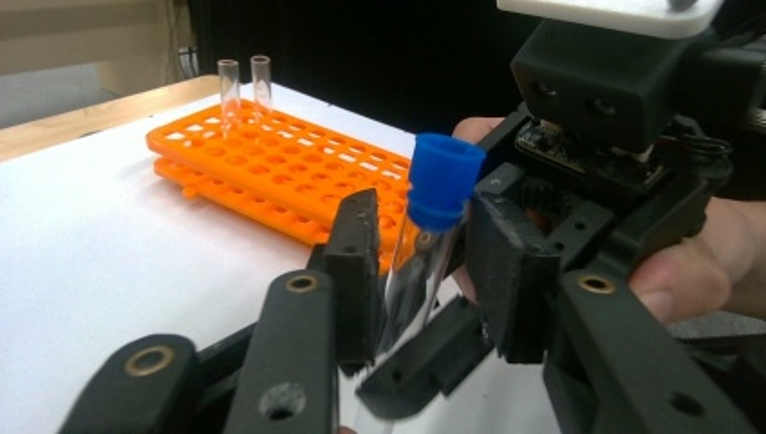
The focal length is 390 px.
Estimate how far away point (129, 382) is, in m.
0.05
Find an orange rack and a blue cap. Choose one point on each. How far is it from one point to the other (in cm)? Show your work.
Orange rack: at (270, 165), depth ≈ 32.3 cm
Blue cap: at (448, 158), depth ≈ 8.3 cm
Difference across the image ≈ 11.1 cm
Depth difference = 32.3 − 8.3 = 24.0 cm
Straight-line distance = √(difference across the image² + depth difference²) = √(11.1² + 24.0²) = 26.4 cm
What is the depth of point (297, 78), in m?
1.33
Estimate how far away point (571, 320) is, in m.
0.06
